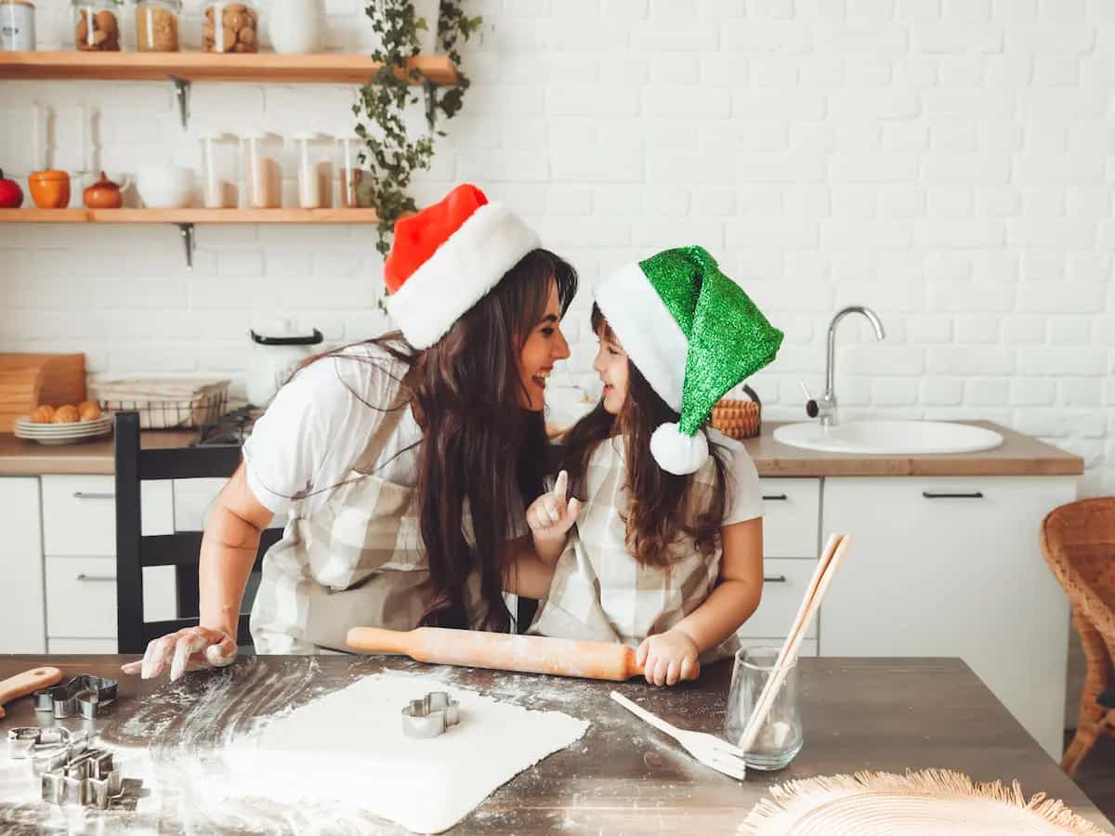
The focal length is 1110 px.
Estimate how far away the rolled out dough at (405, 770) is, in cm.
117.0
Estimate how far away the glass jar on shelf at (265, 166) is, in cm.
309.2
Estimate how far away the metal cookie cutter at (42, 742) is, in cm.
120.2
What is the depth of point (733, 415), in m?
2.953
